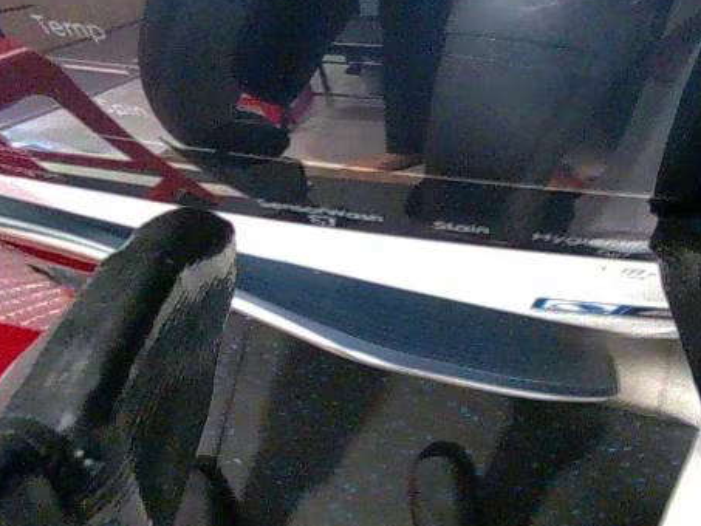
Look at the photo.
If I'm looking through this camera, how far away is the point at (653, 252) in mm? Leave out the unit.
109
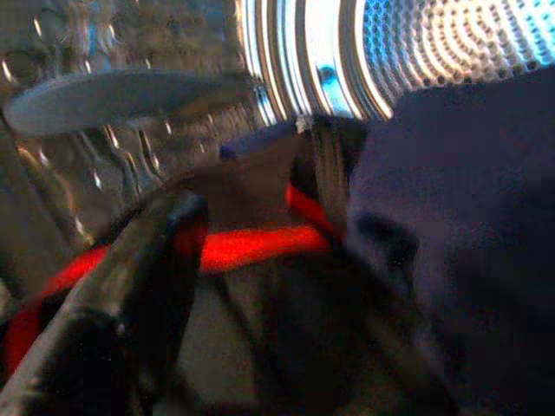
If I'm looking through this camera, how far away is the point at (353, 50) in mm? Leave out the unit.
459
